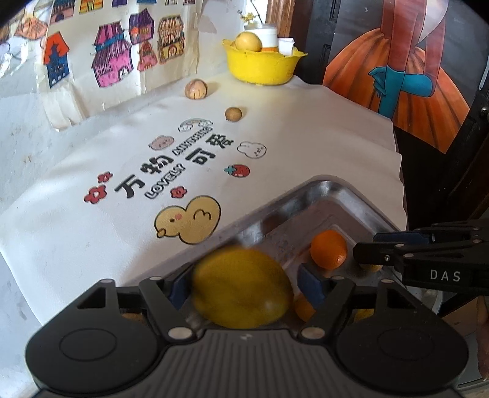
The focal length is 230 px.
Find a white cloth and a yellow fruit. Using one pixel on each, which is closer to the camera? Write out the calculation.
White cloth: at (60, 242), depth: about 18.1 cm
Yellow fruit: at (241, 289), depth: about 10.2 cm
Compare the depths: 10.2 < 18.1
Closer: yellow fruit
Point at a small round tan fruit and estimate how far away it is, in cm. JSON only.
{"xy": [196, 89], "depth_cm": 39.6}
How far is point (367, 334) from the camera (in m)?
0.054
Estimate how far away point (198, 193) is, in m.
0.249
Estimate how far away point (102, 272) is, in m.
0.173
